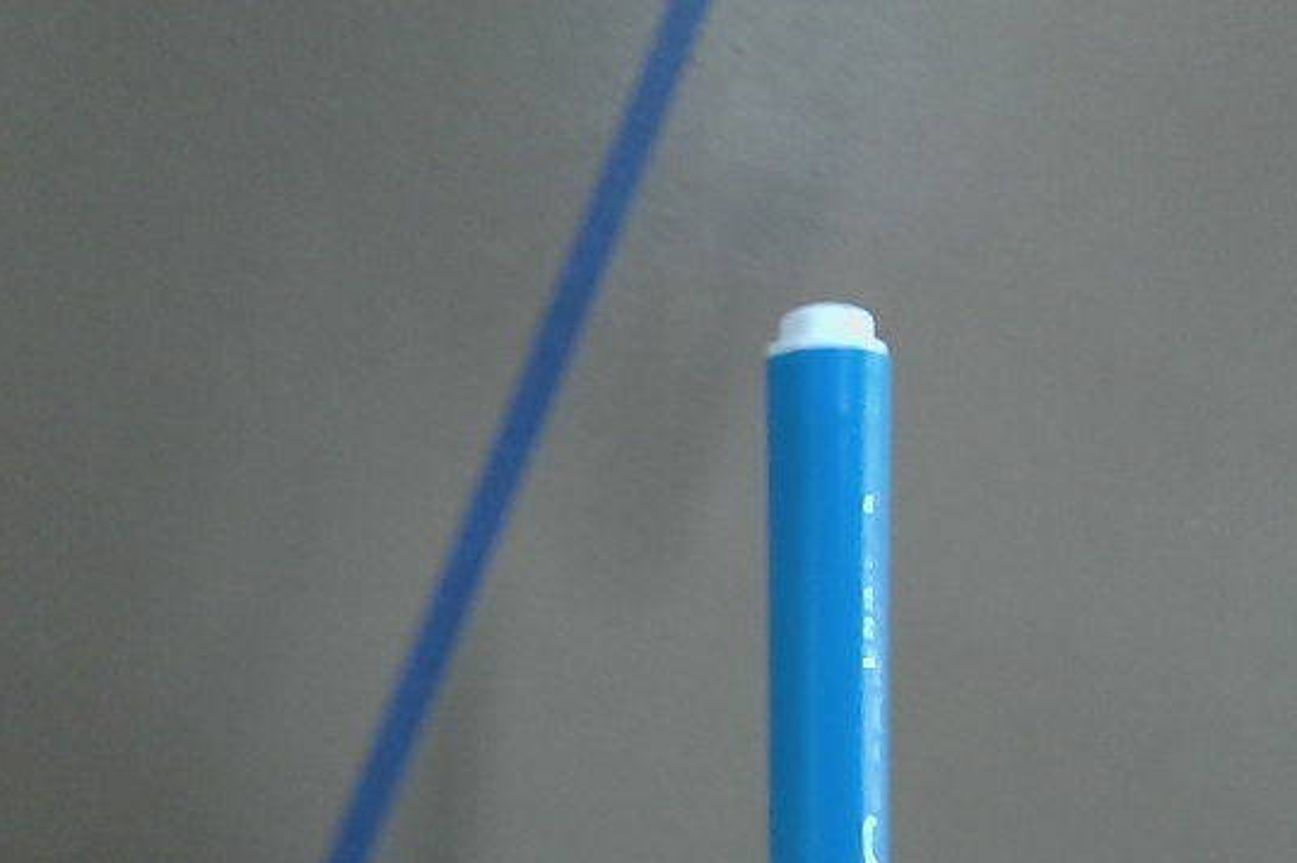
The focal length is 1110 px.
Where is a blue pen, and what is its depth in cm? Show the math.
Position in the image: (828, 362)
Edge pixels: (772, 730), (885, 730)
Apparent size = 885 − 772 = 113 px
True size ≈ 1.4 cm
Depth = focal length × true size / apparent size = 1110 × 1.4 / 113 = 13.8 cm
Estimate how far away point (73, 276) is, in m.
0.249
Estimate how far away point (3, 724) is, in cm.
25.3
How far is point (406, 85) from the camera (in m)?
0.265
